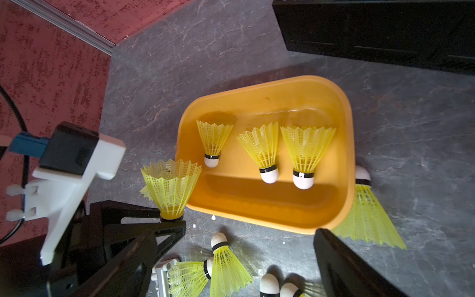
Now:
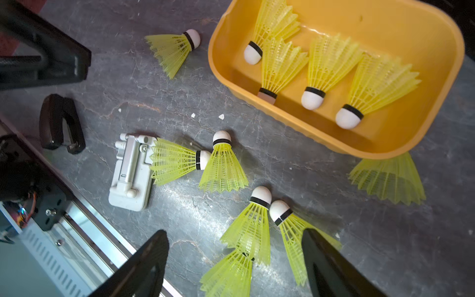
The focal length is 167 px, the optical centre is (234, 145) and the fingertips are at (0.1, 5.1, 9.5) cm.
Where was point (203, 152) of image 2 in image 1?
[209, 261]
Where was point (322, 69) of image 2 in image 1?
[257, 154]
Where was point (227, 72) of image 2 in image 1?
[201, 181]
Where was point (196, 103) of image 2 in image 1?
[192, 214]
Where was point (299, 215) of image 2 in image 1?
[313, 290]
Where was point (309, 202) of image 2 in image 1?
[315, 272]
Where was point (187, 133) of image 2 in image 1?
[195, 243]
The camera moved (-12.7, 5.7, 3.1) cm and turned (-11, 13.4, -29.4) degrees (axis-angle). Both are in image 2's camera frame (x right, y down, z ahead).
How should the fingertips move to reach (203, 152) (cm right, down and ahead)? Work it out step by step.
Same point in image 1: (209, 261)
Lens distortion: small
Without the rotation = (209, 261) rotated by (11, -13.4, 29.4) degrees = (126, 193)
Shift in x = 126 - 203 = -77 px
Pixels from centre = 126 - 234 = -108 px
Depth = (focal length * move right - pixels from centre * move ahead) / shift = (167 * (-12.7) - (-108) * 3.1) / (-77) = (-2120.9 - (-334.8)) / (-77) = -1786.1 / (-77) = 23.2 cm
Right of the camera = (x - centre x) * depth / focal length = (203 - 234) * 23.2 / 167 = -4.3 cm
Down from the camera = (y - centre y) * depth / focal length = (152 - 145) * 23.2 / 167 = 1.0 cm
Offset = (right, down, depth) - fingertips = (-4.3, 1.0, 23.2) - (0.1, 5.1, 9.5) = (-4.4, -4.1, 13.7) cm
Between the fingers? no
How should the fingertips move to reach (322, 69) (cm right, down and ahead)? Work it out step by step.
Same point in image 1: (257, 154)
Lens distortion: small
Without the rotation = (257, 154) rotated by (11, -13.4, 29.4) degrees = (220, 123)
Shift in x = 220 - 322 = -102 px
Pixels from centre = 220 - 234 = -14 px
Depth = (focal length * move right - pixels from centre * move ahead) / shift = (167 * (-12.7) - (-14) * 3.1) / (-102) = (-2120.9 - (-43.4)) / (-102) = -2077.5 / (-102) = 20.4 cm
Right of the camera ~ 10.8 cm
Down from the camera ~ -8.7 cm
Offset = (right, down, depth) - fingertips = (10.8, -8.7, 20.4) - (0.1, 5.1, 9.5) = (10.7, -13.8, 10.9) cm
Between the fingers? no
